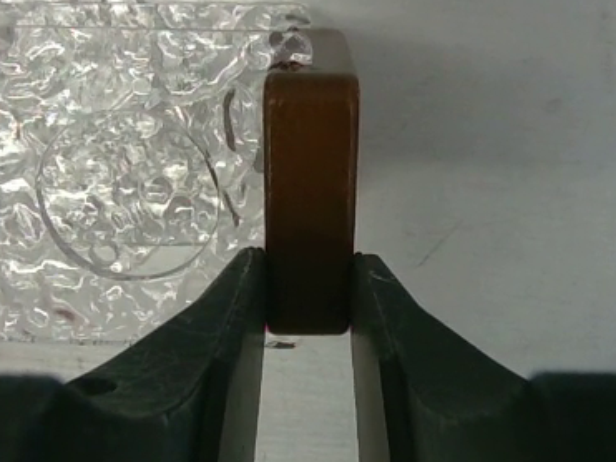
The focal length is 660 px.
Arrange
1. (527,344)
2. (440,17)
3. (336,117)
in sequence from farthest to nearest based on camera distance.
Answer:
(527,344) → (440,17) → (336,117)

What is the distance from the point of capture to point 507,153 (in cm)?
20.9

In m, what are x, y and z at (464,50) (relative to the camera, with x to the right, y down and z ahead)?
(0.048, -0.055, 0.197)

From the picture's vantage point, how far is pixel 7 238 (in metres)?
0.224

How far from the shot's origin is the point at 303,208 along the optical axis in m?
0.136

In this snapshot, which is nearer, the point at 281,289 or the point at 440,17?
the point at 281,289

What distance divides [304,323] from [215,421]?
69mm

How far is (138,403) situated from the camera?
6.7 centimetres

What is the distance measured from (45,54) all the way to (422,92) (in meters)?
0.118

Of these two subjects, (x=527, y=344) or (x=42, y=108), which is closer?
(x=42, y=108)

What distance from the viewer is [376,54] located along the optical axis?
0.646 feet

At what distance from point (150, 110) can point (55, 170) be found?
3.7 centimetres

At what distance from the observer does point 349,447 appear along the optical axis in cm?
25.9

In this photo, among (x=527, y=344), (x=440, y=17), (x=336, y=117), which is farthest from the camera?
(x=527, y=344)

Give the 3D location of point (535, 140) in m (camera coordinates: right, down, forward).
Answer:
(0.073, -0.029, 0.207)

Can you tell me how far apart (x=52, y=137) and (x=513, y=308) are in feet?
0.548

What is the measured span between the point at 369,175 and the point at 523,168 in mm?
50

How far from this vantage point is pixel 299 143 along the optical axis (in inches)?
5.17

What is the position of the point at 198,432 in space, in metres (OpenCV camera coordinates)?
(-0.011, 0.020, 0.069)

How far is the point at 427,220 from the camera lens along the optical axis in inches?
8.64

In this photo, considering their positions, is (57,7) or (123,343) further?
(123,343)

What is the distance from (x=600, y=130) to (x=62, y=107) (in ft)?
0.565

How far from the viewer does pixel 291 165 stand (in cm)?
13.3
